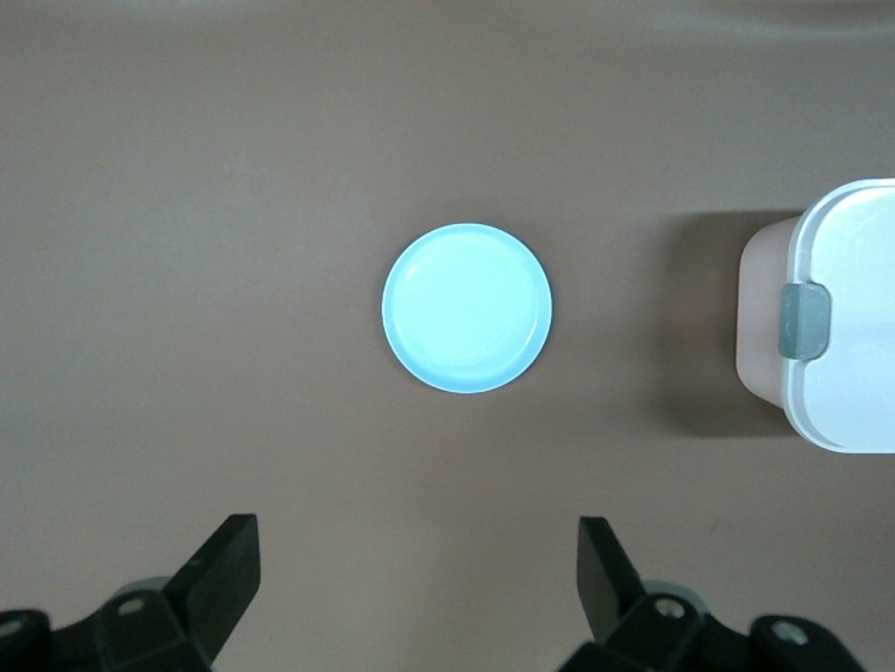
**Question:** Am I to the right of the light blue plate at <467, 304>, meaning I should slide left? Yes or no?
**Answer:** No.

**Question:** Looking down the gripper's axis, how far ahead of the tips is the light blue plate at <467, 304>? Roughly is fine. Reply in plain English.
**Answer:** To be level with the light blue plate at <467, 304>, the gripper must still advance 443 millimetres.

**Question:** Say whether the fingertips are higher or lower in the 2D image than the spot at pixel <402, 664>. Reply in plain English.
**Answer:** The fingertips are higher in the 2D image.

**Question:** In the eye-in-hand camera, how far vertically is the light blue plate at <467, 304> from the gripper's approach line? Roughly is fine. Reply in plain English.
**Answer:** The vertical component of the light blue plate at <467, 304>'s offset from the gripper axis, in the wrist image, is 65 millimetres up.

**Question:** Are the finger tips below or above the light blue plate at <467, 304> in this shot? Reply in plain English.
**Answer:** The finger tips appear below the light blue plate at <467, 304> in the shot.

